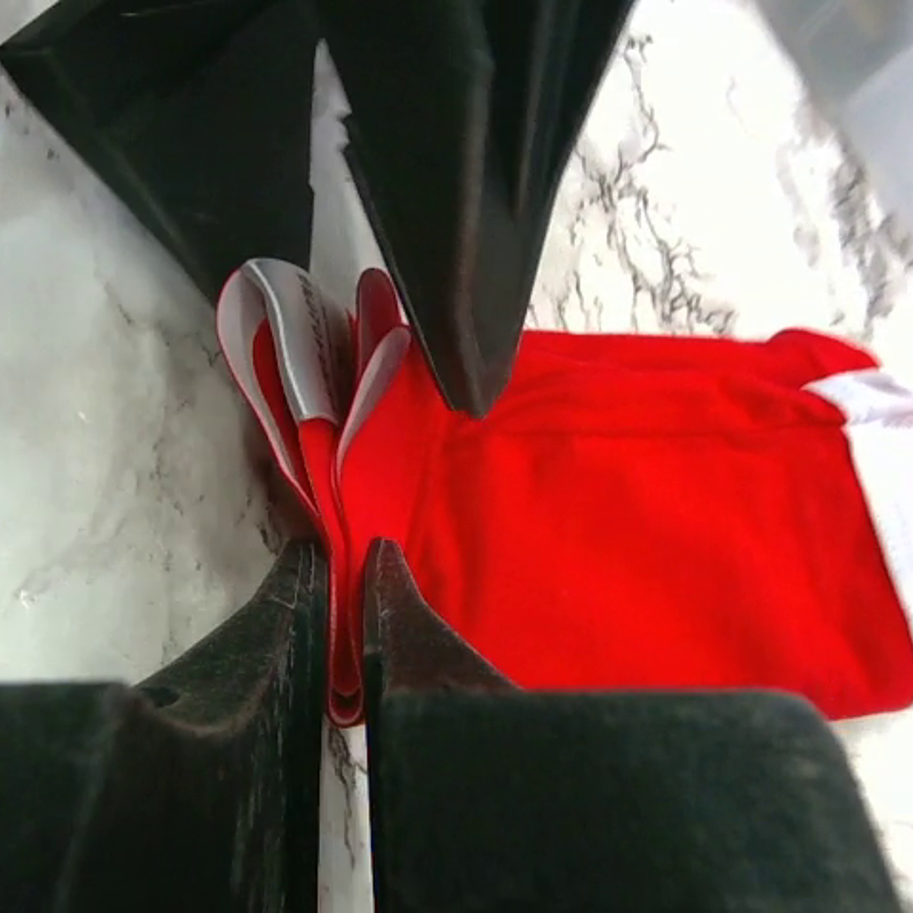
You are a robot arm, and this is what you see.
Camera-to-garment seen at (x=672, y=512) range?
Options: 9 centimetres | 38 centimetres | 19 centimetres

19 centimetres

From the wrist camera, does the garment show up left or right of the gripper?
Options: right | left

right

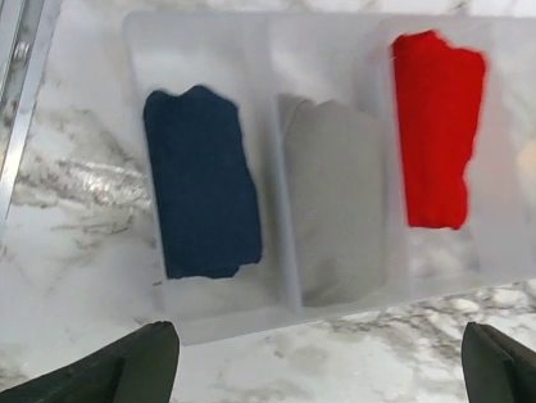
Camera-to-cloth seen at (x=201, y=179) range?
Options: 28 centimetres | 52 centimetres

28 centimetres

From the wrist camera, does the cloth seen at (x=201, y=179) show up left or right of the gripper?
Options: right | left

left

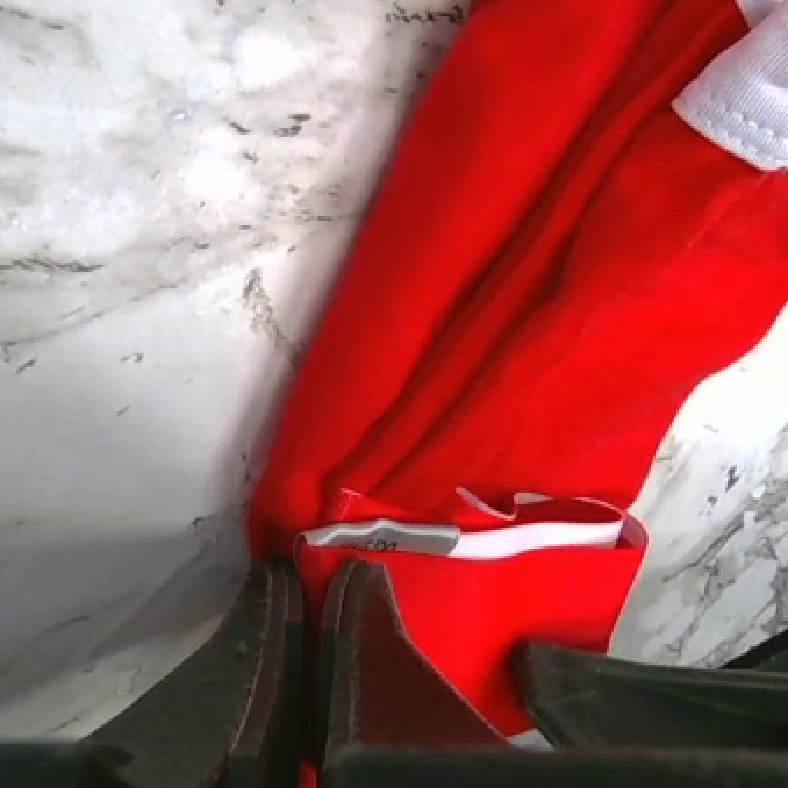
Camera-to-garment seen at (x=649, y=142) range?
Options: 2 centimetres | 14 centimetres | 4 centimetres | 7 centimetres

14 centimetres

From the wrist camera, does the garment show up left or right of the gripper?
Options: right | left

right

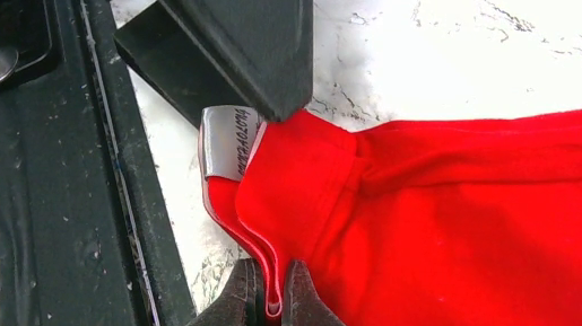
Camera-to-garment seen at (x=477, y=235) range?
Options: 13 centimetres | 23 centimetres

13 centimetres

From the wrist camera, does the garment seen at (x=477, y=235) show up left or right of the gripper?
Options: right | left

right

